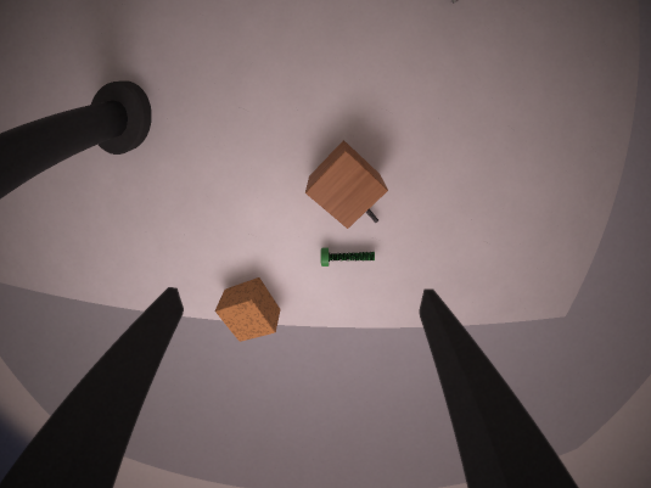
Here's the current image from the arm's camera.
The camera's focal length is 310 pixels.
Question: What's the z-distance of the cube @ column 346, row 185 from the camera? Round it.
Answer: 28 cm

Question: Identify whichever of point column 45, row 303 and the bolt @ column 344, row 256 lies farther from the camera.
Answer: point column 45, row 303

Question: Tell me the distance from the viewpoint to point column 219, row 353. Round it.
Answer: 167 cm

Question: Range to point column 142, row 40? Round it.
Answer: 25 cm

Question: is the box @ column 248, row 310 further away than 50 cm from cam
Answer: no

